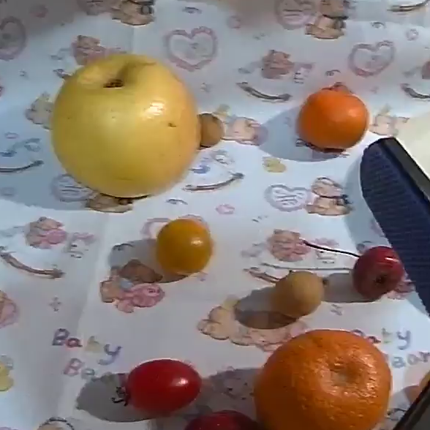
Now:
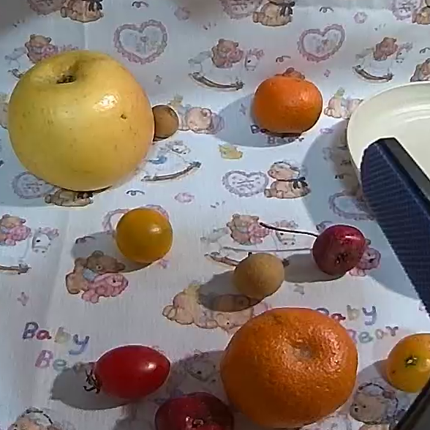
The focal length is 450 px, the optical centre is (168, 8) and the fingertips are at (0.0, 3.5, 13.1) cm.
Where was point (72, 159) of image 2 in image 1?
[114, 165]
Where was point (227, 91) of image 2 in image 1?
[274, 103]
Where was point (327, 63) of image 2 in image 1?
[375, 80]
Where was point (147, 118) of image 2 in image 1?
[194, 126]
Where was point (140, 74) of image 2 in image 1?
[189, 82]
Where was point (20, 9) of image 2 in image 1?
[69, 8]
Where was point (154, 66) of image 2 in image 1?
[203, 73]
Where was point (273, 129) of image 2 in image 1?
[318, 144]
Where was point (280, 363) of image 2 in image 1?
[317, 386]
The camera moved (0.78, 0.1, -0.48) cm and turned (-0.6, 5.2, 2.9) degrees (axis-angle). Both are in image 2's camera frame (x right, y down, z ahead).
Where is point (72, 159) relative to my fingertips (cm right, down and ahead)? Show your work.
In image 1: (114, 165)
Lens distortion: too large to triangulate
Depth ≈ 22.4 cm
Right of the camera ≈ -5.1 cm
Down from the camera ≈ 8.0 cm
From the fingertips = (right, down, depth) - fingertips = (-5.1, 8.0, 22.4) - (0.0, 3.5, 13.1) = (-5.1, 4.5, 9.3) cm
Would closing now pinch that exact spot? no
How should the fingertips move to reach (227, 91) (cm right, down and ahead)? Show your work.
In image 1: (274, 103)
Lens distortion: small
Corrected for the turn = (274, 103) rotated by (0.6, -5.2, -2.9) degrees = (236, 92)
Parallax in x = 236 - 227 = 9 px, too small to triangulate
Depth ≈ 33.0 cm
Right of the camera = (x - centre x) × depth / focal length = (227 - 168) × 33.0 / 450 = 4.3 cm
Down from the camera = (y - centre y) × depth / focal length = (91 - 8) × 33.0 / 450 = 6.1 cm
From the fingertips = (right, down, depth) - fingertips = (4.3, 6.1, 33.0) - (0.0, 3.5, 13.1) = (4.3, 2.6, 19.9) cm
Would closing now pinch that exact spot? no
